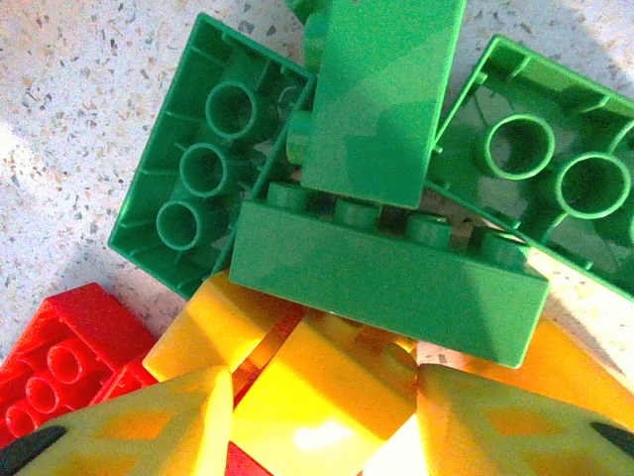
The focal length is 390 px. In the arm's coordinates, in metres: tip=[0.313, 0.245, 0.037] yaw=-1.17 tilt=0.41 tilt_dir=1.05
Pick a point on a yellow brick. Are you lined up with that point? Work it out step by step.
Yellow brick: pixel (337, 362)
Going straight down, the gripper lands at: (324, 386)
Offset right in the image: about 0.004 m
Offset up in the image: about 0.010 m
Image right, in the arm's axes = (cos(yaw), sin(yaw)) = (cos(-1.17), sin(-1.17)) = (0.390, -0.921)
Image up, in the arm's axes = (-sin(yaw), cos(yaw)) = (0.921, 0.390)
Move = offset right * image right + offset up * image up = 0.004 * (0.390, -0.921) + 0.010 * (0.921, 0.390) = (0.011, 0.000) m
New position = tip + move = (0.313, 0.245) + (0.011, 0.000) = (0.324, 0.245) m
Length of the move = sqrt(0.011^2 + 0.000^2) = 0.011 m
Lined up (within 0.02 m)? 0.011 < 0.02, so yes
